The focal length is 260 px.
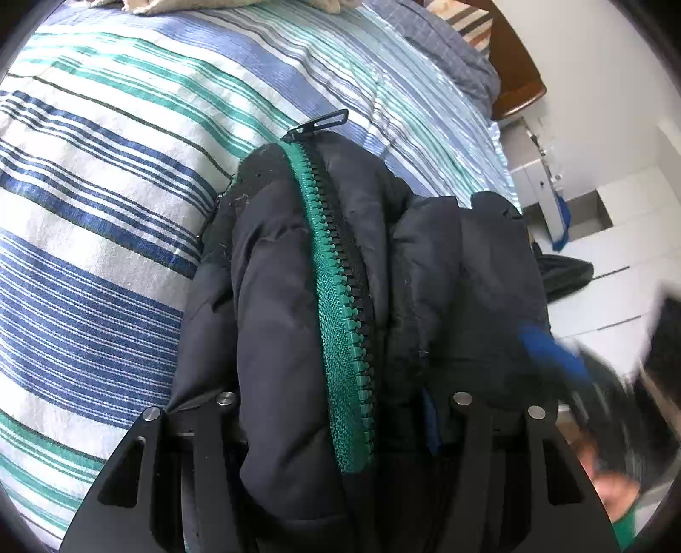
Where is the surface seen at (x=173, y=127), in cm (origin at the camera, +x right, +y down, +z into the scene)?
(-8.3, -7.8, 9.5)

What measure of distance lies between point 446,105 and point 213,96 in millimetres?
730

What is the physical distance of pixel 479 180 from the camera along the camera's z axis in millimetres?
512

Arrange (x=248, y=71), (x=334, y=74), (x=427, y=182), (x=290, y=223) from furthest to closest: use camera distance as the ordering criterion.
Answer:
(x=427, y=182) > (x=334, y=74) > (x=248, y=71) > (x=290, y=223)

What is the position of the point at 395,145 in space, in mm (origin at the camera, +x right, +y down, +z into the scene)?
(63, -150, 257)

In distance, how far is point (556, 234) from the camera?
5.442ft

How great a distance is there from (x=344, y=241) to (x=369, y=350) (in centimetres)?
3.8

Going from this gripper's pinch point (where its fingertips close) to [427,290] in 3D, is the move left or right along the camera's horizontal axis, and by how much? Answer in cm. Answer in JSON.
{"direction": "right", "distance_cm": 3.7}

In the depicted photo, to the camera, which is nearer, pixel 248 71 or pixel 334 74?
pixel 248 71

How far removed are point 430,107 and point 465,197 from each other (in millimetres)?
239

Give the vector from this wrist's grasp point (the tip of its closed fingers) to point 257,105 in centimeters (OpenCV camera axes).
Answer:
(-5.2, -14.8, 0.3)

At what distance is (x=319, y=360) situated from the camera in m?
0.071

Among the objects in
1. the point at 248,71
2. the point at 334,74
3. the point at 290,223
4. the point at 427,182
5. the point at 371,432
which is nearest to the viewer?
the point at 371,432

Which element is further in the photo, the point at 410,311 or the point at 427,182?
the point at 427,182

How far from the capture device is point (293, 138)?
116 mm

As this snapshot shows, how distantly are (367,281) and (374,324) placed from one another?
1.5 centimetres

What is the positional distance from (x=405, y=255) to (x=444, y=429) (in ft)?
0.232

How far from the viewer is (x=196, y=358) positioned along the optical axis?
7.9 centimetres

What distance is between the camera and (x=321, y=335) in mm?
75

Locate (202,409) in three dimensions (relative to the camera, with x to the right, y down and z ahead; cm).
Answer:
(-4.3, 4.1, 6.8)

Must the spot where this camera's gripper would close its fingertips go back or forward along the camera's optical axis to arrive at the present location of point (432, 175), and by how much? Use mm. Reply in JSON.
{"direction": "forward", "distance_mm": 183}

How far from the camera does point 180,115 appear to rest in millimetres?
98

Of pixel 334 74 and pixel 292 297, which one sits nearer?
pixel 292 297

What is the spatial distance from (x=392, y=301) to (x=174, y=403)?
3.56 inches

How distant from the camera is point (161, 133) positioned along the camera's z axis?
0.299 ft

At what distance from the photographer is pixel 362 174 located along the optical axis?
0.111 metres

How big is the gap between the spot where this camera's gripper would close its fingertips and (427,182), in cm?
25.3
